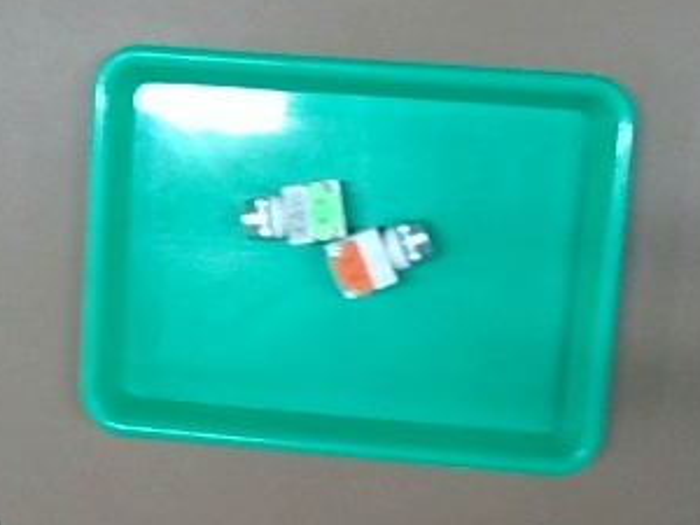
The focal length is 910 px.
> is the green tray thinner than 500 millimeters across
yes
